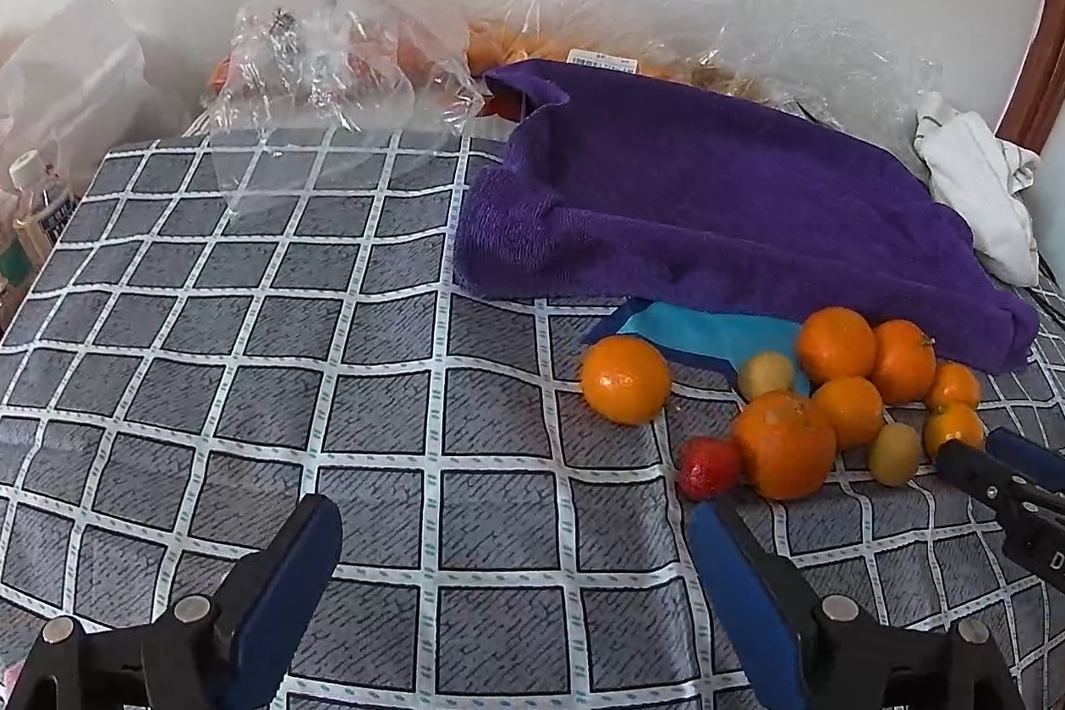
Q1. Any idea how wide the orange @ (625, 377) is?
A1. about 32 millimetres

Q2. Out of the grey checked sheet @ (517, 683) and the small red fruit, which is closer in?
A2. the grey checked sheet

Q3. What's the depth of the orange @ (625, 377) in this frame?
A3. about 175 millimetres

